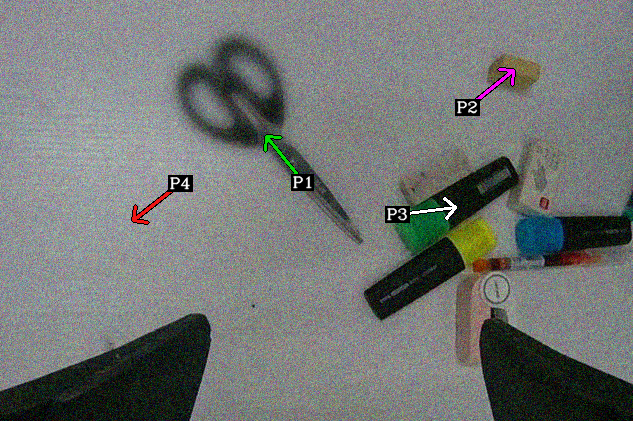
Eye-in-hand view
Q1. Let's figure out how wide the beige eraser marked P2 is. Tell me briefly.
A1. Just about 0.023 metres.

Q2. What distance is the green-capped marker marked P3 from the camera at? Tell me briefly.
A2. I'd say 0.320 metres.

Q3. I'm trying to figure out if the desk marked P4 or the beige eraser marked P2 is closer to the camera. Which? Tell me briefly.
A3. That's the desk.

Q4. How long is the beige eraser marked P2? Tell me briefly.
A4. I make the beige eraser marked P2 about 0.037 metres.

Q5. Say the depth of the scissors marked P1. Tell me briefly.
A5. Close to 0.297 metres.

